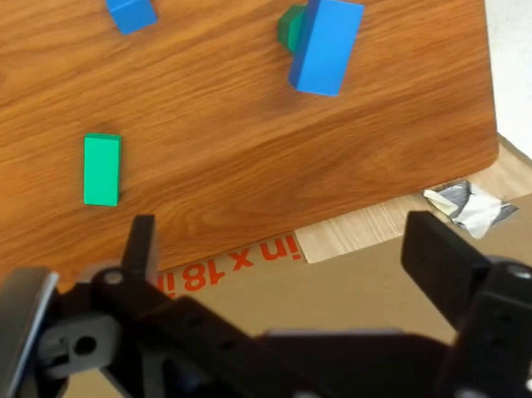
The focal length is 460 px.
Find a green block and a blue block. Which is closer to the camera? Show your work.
Green block: pixel (290, 29), depth ≈ 32.0 cm
Blue block: pixel (328, 47), depth ≈ 28.9 cm
Compare the depths: 28.9 < 32.0
Closer: blue block
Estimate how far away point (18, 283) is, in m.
0.107
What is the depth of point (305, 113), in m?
0.382
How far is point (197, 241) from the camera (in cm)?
42.5
